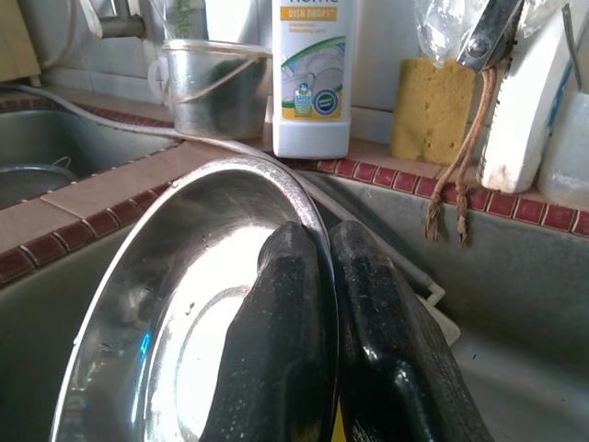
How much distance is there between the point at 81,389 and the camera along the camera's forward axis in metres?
0.18

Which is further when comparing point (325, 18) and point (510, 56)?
point (325, 18)

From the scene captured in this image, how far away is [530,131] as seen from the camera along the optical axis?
27.5 cm

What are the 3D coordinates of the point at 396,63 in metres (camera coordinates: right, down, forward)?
(0.099, -0.151, 0.369)

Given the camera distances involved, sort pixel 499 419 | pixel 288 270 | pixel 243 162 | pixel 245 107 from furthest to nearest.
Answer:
pixel 245 107 → pixel 499 419 → pixel 243 162 → pixel 288 270

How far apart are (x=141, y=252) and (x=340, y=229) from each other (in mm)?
135

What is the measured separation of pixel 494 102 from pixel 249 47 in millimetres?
227

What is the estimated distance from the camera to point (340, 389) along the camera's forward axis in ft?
0.22

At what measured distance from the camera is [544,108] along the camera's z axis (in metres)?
0.27

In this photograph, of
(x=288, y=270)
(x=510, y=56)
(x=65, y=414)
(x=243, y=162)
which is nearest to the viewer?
(x=288, y=270)

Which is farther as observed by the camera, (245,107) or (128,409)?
(245,107)

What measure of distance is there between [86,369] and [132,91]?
1.807 ft

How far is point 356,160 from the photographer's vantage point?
367 mm

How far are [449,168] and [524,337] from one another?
16.0 centimetres

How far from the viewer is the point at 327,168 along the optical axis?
14.43 inches

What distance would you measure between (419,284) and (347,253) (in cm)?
28.7

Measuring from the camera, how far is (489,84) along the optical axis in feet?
0.94

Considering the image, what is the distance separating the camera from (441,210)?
0.32 metres

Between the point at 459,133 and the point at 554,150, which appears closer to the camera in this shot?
the point at 554,150

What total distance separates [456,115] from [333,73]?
0.374 ft

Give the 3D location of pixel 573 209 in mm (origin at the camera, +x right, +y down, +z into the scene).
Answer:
(211, -4, 281)

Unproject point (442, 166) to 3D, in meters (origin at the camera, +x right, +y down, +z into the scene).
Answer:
(0.138, -0.046, 0.351)

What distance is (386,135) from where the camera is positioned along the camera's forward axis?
403 millimetres
